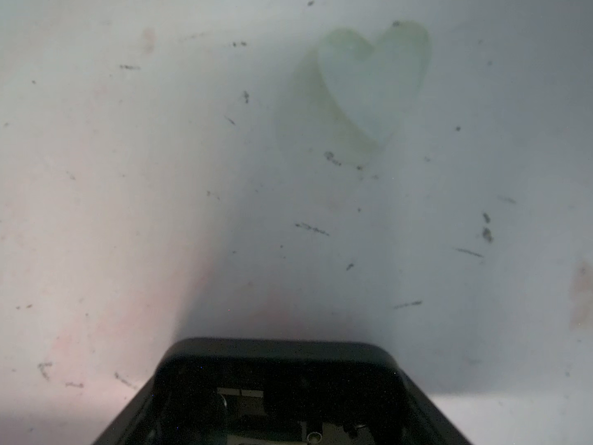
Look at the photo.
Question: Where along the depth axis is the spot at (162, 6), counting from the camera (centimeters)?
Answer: 8.3 centimeters

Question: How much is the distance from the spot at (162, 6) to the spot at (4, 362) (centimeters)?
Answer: 12.9 centimeters

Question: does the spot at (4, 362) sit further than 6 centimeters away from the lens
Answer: yes

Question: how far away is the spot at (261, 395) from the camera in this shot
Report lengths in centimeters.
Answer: 8.0 centimeters

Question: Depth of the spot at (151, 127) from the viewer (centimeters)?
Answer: 8.6 centimeters

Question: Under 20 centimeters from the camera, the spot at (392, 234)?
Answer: yes

